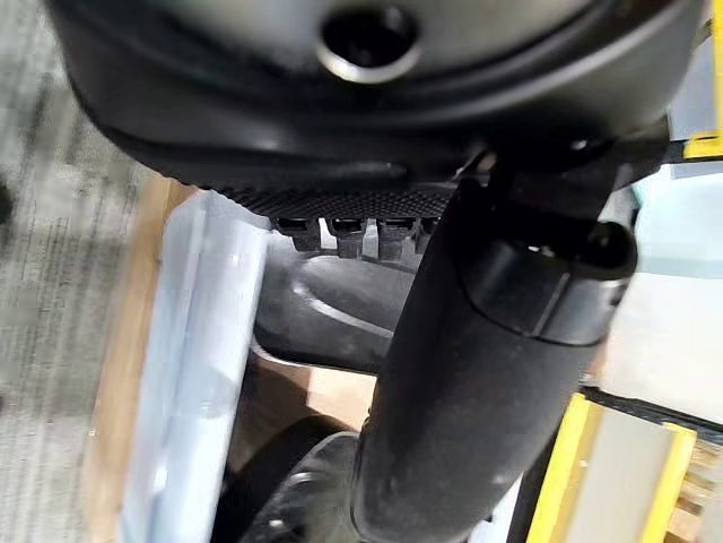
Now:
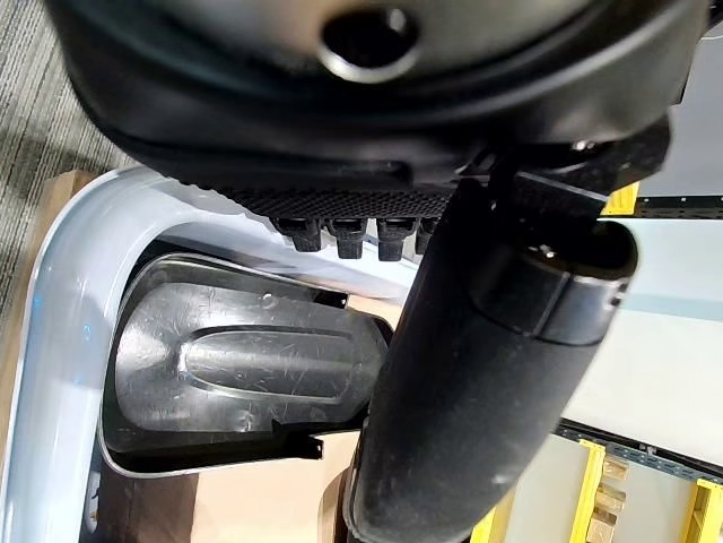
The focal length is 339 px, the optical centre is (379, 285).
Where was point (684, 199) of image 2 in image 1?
out of view
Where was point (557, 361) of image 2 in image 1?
on the gripper
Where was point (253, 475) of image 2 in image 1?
[350, 405]
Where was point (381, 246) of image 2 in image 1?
on the gripper
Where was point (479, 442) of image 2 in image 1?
on the gripper
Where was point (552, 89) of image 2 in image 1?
on the gripper
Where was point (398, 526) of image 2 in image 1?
on the gripper
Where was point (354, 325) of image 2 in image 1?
hidden
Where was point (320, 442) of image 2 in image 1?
hidden
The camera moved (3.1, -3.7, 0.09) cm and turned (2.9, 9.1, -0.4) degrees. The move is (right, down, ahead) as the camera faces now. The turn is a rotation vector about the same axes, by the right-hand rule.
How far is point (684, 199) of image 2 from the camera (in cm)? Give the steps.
Match in image 1: out of view, so can't triangulate
Depth by eye ~ 60.7 cm
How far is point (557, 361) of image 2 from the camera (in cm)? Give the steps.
Match in image 1: it moves with the camera, so can't triangulate
Depth by eye ~ 5.5 cm
